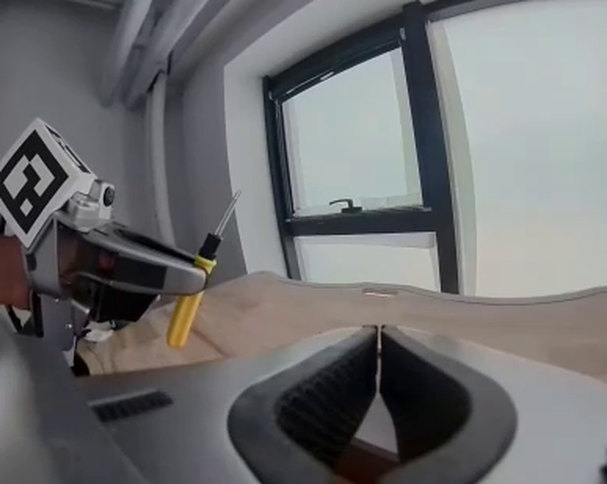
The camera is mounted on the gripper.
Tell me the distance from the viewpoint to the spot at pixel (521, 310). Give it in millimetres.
354mm
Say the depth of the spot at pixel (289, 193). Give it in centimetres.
137.8cm
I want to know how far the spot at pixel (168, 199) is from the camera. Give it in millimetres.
1606mm
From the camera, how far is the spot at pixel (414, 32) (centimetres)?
63.6cm
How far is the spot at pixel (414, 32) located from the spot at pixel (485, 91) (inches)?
14.7in
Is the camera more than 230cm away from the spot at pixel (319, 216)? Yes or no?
no
